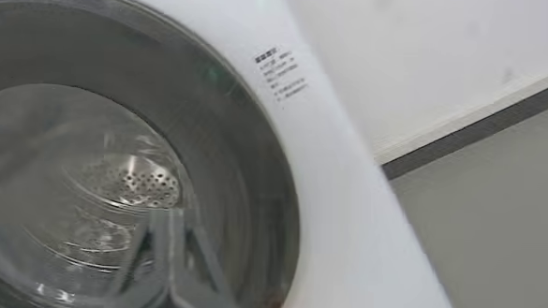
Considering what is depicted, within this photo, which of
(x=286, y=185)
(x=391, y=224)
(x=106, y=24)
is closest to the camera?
(x=106, y=24)

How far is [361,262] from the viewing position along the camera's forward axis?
506 millimetres

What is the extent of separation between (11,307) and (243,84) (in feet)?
1.348

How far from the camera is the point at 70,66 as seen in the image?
15.25 inches

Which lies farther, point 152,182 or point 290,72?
point 152,182

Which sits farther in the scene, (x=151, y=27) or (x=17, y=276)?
(x=17, y=276)

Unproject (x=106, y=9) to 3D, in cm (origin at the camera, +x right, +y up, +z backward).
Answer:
(-12.9, 11.3, -35.1)

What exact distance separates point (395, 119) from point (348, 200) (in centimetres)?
63.5

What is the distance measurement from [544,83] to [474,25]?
18.4 centimetres

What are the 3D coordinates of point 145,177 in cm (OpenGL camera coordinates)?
(-14.3, -2.5, -50.7)

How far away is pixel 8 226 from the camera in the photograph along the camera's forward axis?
51.3 cm

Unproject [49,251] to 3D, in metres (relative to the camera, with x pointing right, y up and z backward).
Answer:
(-0.282, -0.122, -0.538)

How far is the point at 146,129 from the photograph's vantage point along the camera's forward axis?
0.465 meters

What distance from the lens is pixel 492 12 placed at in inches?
39.28

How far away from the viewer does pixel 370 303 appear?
53.0 cm

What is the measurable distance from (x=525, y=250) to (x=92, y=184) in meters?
0.662

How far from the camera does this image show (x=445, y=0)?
0.987m

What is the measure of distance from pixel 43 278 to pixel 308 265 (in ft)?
1.091

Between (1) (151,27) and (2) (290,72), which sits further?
(2) (290,72)

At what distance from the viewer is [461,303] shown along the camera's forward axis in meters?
0.761

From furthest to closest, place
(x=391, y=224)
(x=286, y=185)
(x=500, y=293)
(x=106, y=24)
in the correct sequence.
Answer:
(x=500, y=293), (x=391, y=224), (x=286, y=185), (x=106, y=24)

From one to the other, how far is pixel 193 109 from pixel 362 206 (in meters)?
0.193

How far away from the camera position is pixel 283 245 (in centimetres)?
44.7
